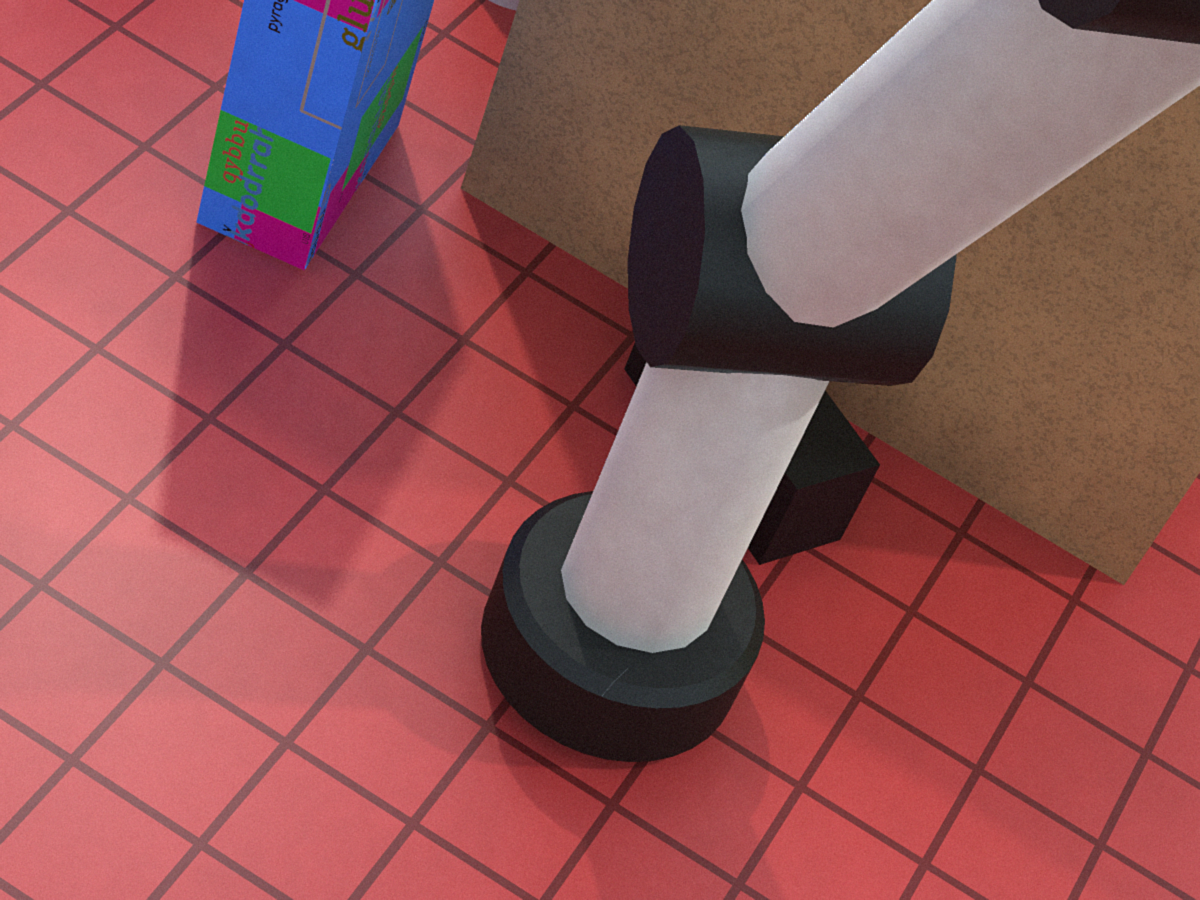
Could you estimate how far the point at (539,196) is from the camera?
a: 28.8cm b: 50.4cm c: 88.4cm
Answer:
c
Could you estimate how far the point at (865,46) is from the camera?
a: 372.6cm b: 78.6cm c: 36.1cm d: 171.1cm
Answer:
b
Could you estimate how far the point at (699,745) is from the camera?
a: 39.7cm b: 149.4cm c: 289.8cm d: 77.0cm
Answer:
d
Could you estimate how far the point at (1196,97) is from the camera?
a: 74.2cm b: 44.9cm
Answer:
a
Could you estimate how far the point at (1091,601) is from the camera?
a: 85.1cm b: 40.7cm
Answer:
a
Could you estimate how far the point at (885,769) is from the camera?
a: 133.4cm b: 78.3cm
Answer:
b
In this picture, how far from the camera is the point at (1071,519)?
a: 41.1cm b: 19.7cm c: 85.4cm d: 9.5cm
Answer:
c
